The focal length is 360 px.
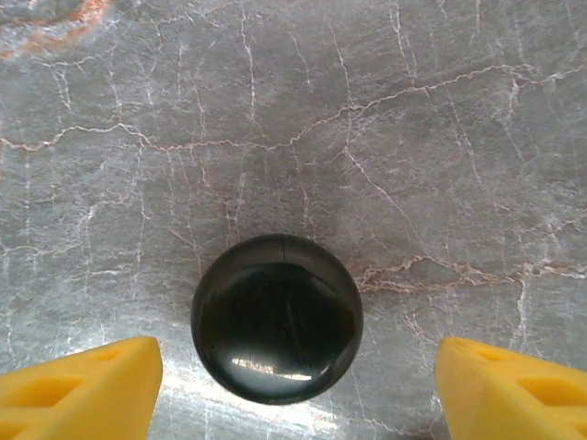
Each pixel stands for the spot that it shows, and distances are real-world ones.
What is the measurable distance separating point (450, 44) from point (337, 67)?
0.114 feet

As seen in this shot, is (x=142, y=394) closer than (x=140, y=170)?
Yes

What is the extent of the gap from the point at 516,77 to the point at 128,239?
130 mm

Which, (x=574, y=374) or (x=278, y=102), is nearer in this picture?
(x=574, y=374)

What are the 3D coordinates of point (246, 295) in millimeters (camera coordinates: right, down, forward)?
(-12, 20, 96)

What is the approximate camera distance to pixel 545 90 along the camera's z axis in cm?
10.8

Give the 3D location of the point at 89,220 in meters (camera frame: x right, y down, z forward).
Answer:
(-0.065, 0.000, 0.114)

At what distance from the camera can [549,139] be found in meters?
0.11

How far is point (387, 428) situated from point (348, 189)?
0.08 meters

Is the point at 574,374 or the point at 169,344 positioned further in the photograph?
the point at 169,344

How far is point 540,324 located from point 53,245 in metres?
0.16

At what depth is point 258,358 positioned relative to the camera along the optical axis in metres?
0.10

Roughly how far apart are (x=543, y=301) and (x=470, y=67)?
78 millimetres

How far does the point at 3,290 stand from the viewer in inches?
4.60

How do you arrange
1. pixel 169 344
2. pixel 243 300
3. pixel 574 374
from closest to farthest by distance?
1. pixel 574 374
2. pixel 243 300
3. pixel 169 344

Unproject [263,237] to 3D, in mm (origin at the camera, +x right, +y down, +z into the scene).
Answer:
(-9, 5, 105)

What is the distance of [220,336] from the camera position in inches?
3.81

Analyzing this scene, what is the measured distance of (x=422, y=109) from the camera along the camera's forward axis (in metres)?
0.11

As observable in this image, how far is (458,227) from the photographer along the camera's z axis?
114mm

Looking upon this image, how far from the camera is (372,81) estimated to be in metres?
0.11

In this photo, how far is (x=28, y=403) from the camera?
0.07 metres

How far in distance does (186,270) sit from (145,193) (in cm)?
2.7

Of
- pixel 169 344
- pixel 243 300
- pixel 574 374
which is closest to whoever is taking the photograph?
pixel 574 374
